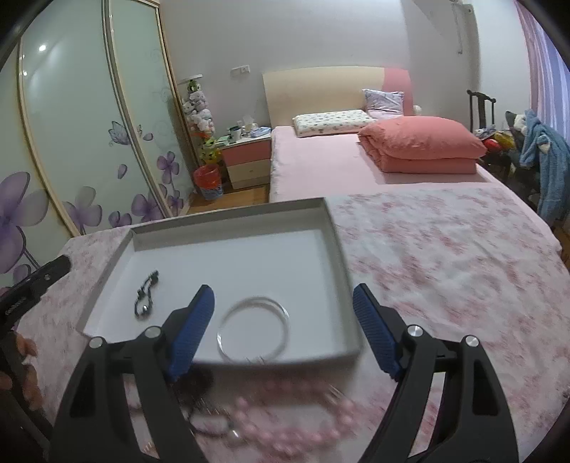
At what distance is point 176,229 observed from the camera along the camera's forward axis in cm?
31.4

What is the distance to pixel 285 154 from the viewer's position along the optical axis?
138.1 cm

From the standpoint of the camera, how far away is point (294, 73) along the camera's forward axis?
1.62 meters

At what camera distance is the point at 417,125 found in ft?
3.00

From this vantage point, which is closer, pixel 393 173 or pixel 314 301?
pixel 314 301

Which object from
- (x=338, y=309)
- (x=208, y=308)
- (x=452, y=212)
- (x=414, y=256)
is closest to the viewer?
(x=208, y=308)

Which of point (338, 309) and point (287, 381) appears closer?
point (287, 381)

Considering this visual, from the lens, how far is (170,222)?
0.31 m

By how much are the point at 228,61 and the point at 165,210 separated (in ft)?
4.96

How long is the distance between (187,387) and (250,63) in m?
2.26

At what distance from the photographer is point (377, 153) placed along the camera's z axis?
1120mm

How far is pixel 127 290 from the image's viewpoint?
0.25 metres

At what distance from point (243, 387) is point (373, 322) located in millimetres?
133

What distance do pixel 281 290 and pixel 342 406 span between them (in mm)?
132

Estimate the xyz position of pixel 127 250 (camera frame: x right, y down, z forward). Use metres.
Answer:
(-0.264, 0.031, 0.300)

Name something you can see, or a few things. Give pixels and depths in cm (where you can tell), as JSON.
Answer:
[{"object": "dark bead strand", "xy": [200, 386]}, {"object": "thin silver bangle", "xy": [253, 329]}, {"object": "shallow grey tray", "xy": [338, 256], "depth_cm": 22.4}, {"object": "black bead bracelet", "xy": [145, 297]}]

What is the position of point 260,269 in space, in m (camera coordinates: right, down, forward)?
(-0.027, 0.043, 0.252)

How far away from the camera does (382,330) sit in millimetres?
77
